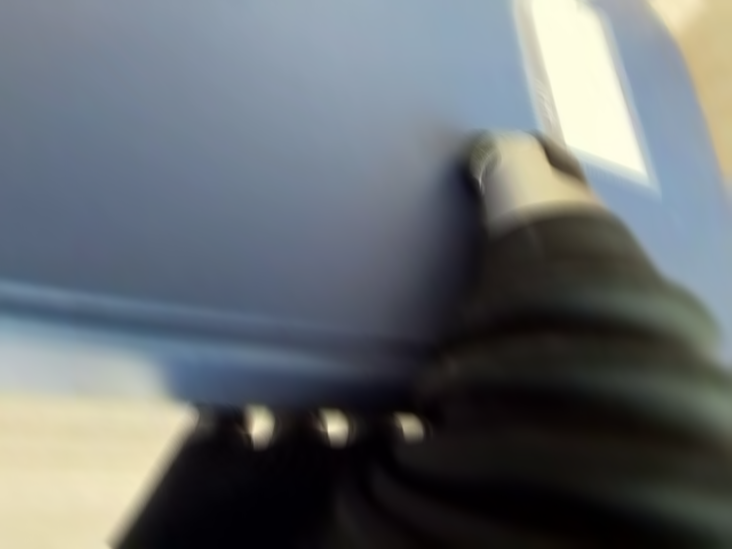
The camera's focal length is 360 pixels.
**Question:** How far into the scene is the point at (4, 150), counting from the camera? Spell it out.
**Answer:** seven centimetres

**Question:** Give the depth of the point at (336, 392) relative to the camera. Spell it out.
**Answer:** eight centimetres

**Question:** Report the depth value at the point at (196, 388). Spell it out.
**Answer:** eight centimetres

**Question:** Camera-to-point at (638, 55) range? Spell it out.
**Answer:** twenty centimetres

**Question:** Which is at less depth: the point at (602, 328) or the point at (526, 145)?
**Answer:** the point at (602, 328)

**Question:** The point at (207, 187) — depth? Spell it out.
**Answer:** eight centimetres

